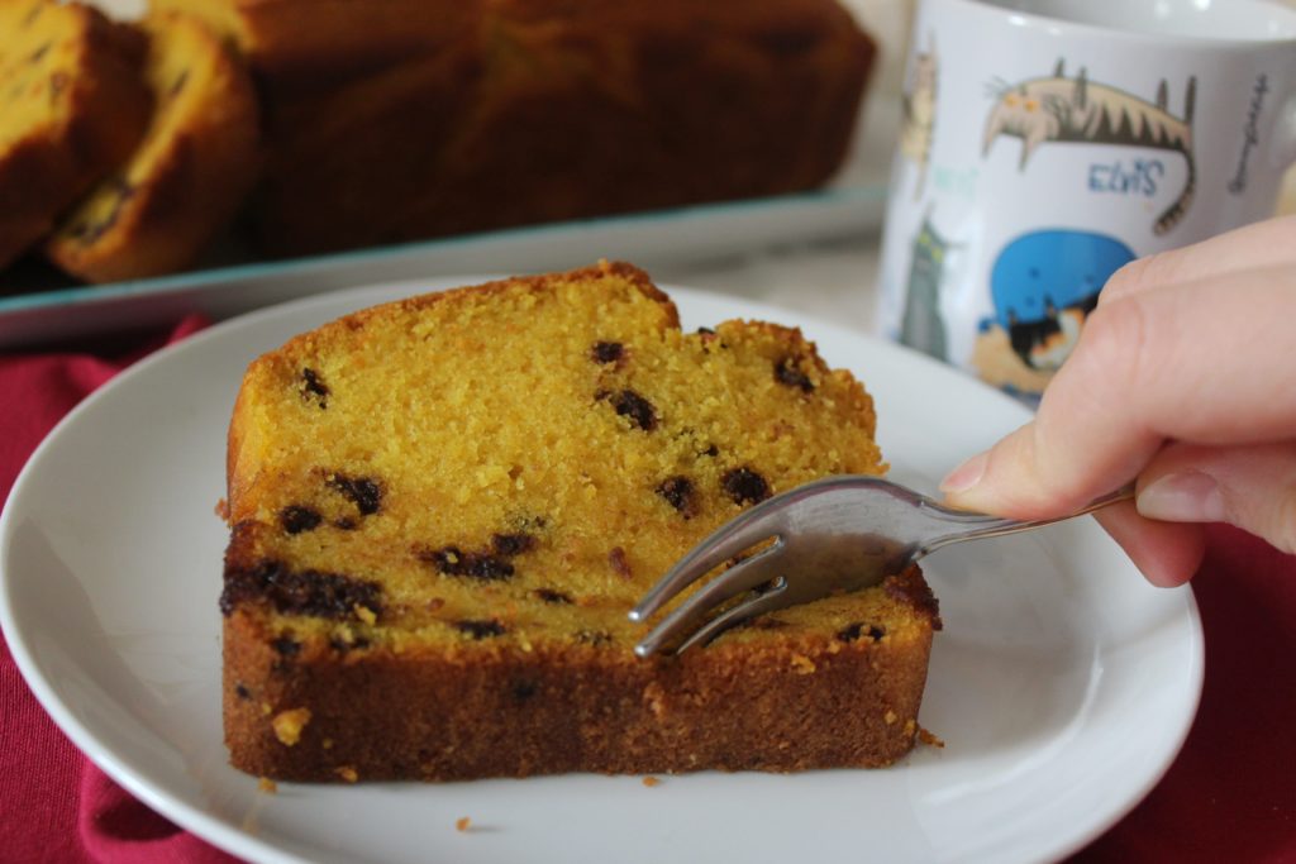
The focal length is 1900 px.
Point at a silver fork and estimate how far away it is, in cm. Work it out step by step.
Position in the image: (813, 553)
Edge pixels: (630, 611), (1132, 487)
Size in pixels = sqrt((1132 - 630)**2 + (611 - 487)**2) = 517 px
Physical size ~ 7.6 cm
Depth = focal length * physical size / size in pixels = 1900 * 7.6 / 517 = 27.9 cm
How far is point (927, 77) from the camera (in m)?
0.378
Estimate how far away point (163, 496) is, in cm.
31.9
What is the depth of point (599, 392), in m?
0.316
